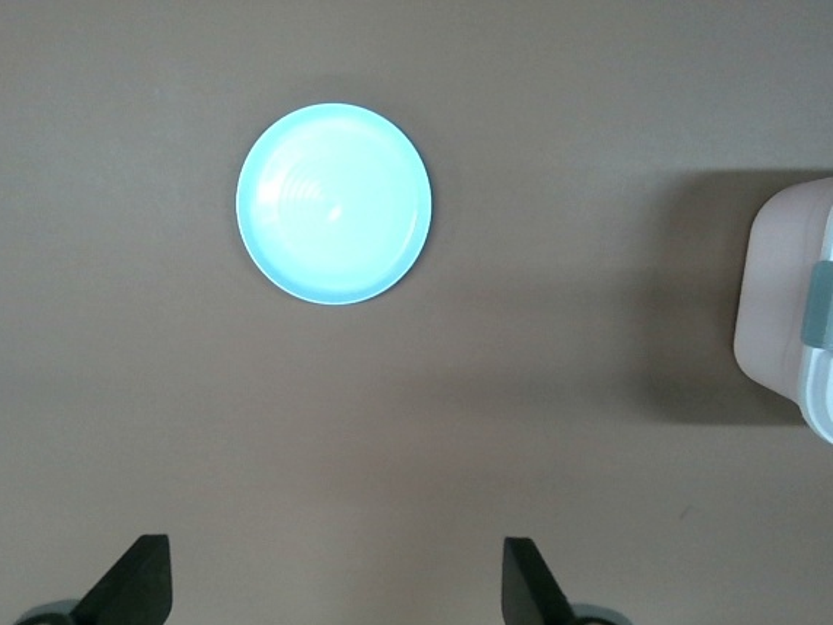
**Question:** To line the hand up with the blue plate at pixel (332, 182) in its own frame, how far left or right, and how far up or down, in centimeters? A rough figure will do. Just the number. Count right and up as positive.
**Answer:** -3, 19

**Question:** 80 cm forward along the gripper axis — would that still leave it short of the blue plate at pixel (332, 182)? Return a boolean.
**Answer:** False

